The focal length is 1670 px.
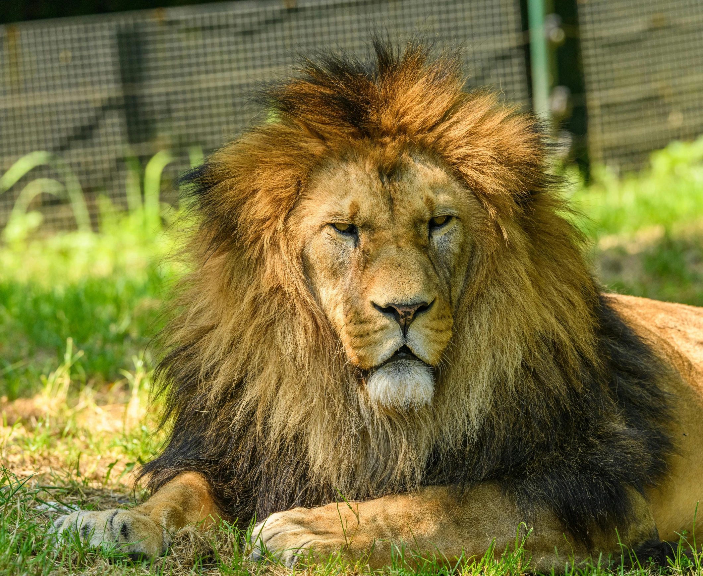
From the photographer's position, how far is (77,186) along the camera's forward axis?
52.4ft

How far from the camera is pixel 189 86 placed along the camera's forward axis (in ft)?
52.9

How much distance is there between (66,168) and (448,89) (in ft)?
36.8

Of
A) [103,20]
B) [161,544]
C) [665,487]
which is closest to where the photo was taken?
[161,544]

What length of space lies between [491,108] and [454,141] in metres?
0.37

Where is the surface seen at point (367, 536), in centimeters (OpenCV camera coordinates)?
(4, 69, 460)

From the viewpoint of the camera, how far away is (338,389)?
16.5 ft

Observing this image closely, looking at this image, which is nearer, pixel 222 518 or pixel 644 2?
pixel 222 518

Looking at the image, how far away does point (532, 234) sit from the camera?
531cm

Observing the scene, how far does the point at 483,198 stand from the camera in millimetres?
5109

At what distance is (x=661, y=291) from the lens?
413 inches

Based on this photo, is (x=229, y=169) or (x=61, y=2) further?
(x=61, y=2)

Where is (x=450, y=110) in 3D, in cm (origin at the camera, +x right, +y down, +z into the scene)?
(31, -56, 529)

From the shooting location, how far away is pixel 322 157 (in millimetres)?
5059

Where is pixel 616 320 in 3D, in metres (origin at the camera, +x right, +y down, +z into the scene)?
(0.94, 0.12, 5.92)

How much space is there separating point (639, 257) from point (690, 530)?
639cm

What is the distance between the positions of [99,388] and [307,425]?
3.43 metres

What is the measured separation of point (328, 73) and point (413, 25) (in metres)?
10.7

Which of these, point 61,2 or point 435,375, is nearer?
point 435,375

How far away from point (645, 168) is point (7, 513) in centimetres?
1296

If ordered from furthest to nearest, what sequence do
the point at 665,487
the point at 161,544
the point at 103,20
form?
the point at 103,20
the point at 665,487
the point at 161,544

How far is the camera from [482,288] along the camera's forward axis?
5.09 m

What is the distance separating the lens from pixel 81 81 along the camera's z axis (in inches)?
630
